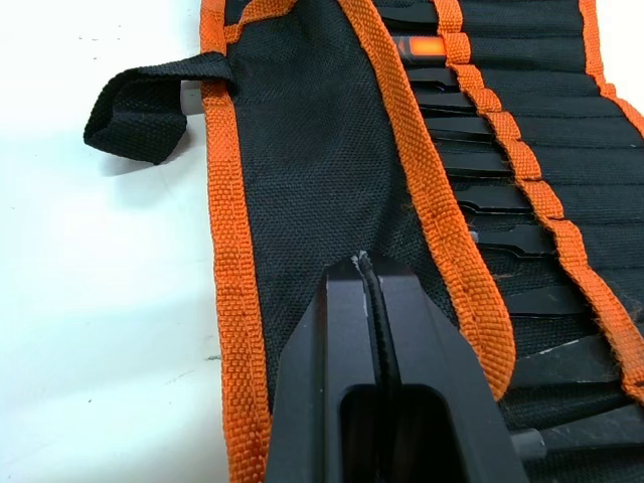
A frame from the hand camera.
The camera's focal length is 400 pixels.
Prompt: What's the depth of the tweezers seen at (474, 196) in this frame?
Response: 11.5 cm.

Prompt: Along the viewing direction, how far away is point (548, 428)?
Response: About 8.7 cm.

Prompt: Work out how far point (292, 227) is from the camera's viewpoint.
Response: 10.4 cm, roughly.

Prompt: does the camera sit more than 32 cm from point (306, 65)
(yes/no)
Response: no

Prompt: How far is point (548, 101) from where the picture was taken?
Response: Point (548, 101) sits about 14.8 cm away.

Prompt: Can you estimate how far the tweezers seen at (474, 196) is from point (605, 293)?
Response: Roughly 4.2 cm.

